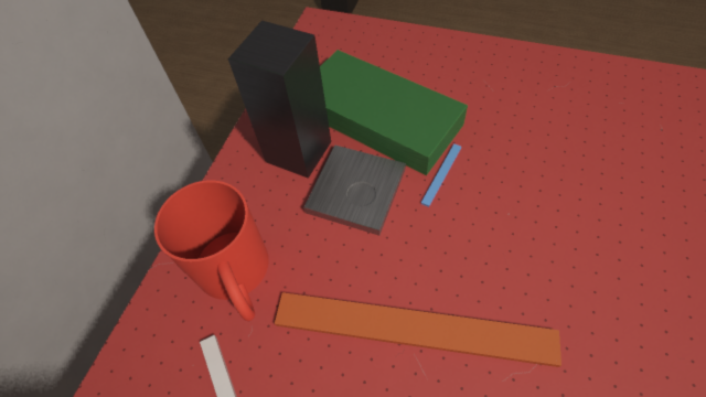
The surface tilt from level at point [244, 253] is 89 deg.
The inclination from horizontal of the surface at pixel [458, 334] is 0 deg.
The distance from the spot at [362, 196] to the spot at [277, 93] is 0.139m.
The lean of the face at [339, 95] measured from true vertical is 90 deg.
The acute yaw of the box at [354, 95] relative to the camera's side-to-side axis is 35 deg.
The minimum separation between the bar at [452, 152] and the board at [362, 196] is 0.028m.
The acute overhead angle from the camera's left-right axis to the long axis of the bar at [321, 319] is 9 deg.
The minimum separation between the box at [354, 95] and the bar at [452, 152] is 0.005m.
